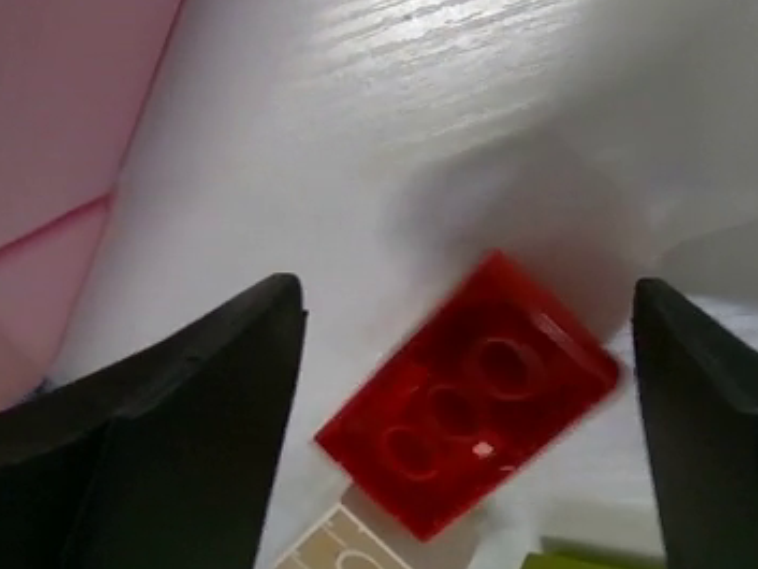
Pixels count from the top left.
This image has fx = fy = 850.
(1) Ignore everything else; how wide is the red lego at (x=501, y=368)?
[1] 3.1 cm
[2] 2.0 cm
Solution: 1
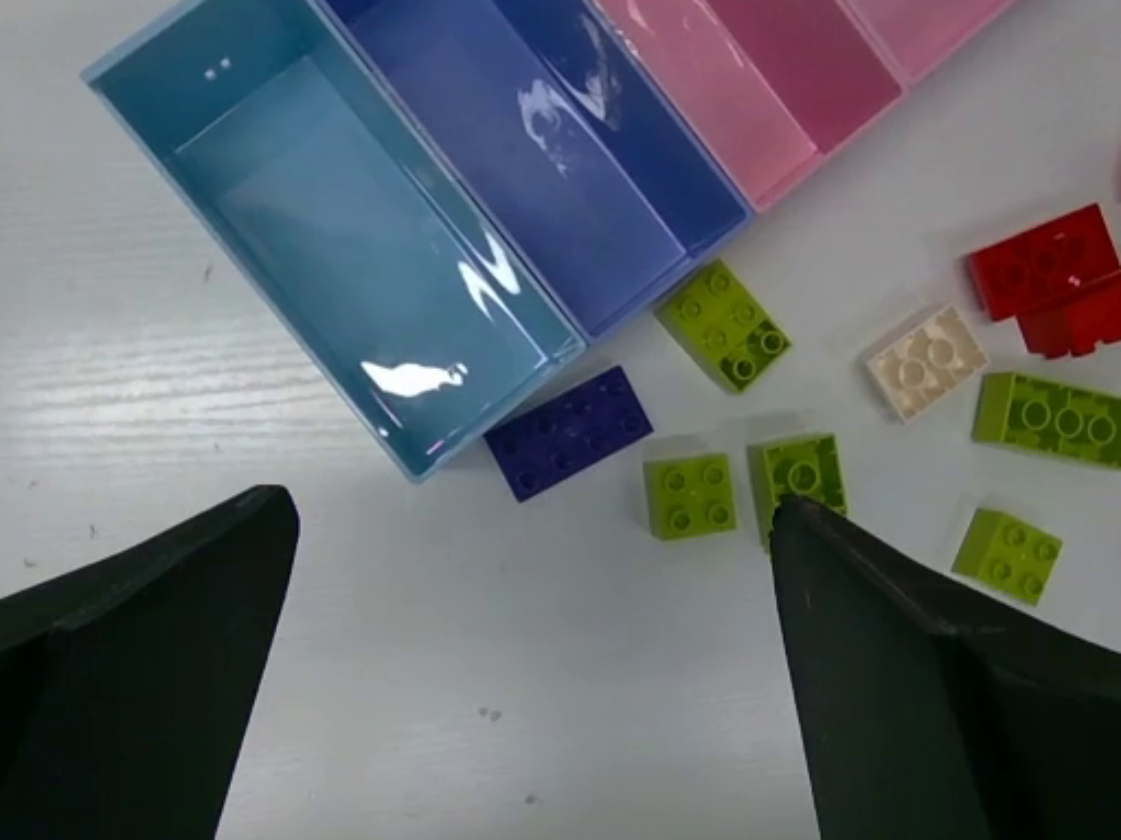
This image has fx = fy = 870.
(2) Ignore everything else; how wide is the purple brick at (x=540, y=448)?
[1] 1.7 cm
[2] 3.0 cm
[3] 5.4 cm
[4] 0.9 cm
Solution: 2
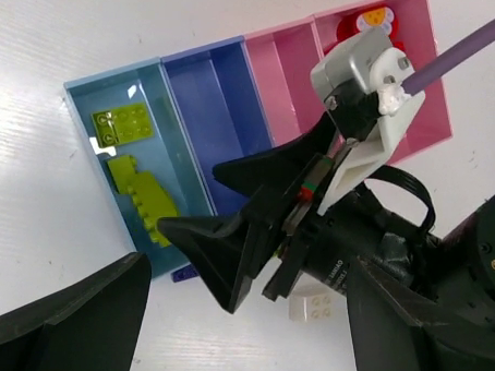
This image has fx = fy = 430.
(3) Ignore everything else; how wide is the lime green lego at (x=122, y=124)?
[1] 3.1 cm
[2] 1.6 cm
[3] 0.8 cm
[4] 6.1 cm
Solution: 1
